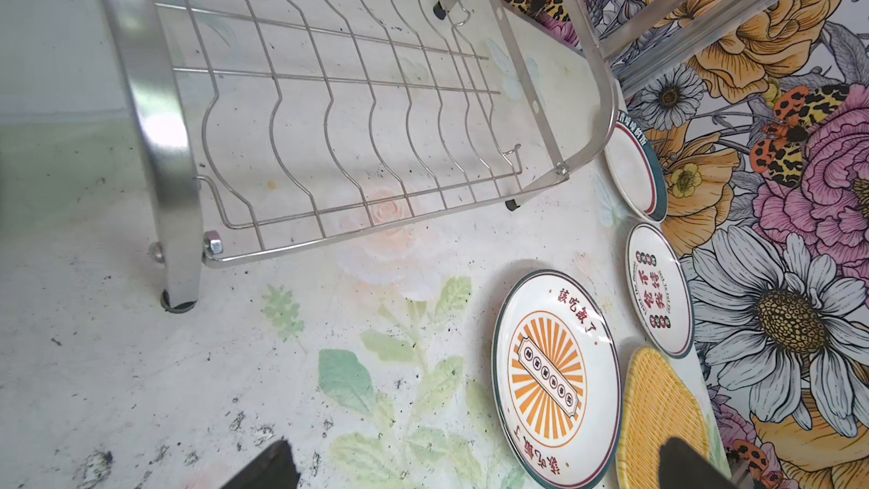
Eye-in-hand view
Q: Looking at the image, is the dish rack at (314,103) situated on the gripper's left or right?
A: left
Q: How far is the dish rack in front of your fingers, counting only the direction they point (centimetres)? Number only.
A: 25
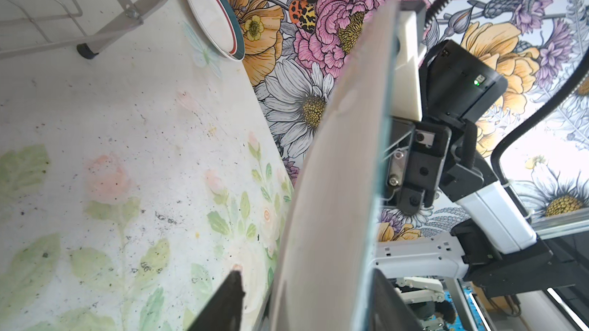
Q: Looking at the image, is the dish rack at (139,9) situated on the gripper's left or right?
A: left
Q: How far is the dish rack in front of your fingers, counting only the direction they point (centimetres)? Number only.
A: 20
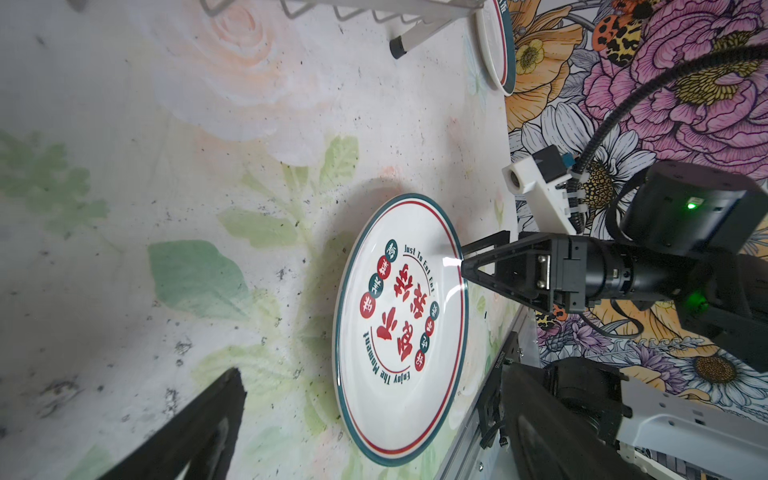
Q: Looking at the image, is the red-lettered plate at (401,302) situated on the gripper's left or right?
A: right
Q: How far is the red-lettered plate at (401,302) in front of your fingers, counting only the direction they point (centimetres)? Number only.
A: 13
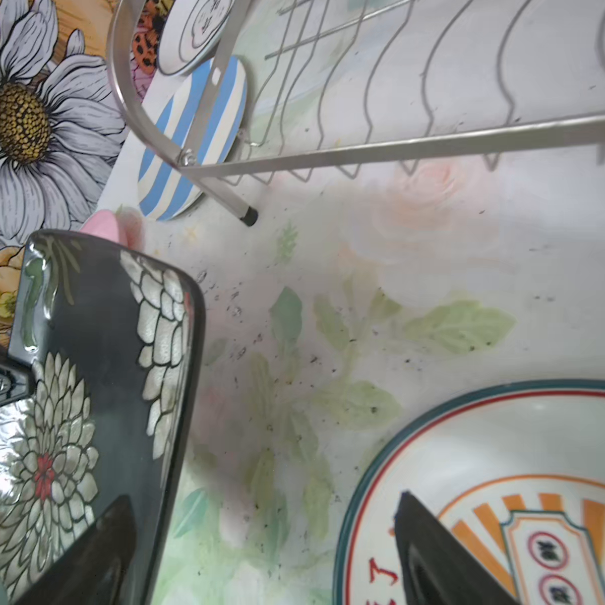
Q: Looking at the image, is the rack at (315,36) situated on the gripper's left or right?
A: right
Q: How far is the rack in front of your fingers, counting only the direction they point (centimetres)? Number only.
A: 33
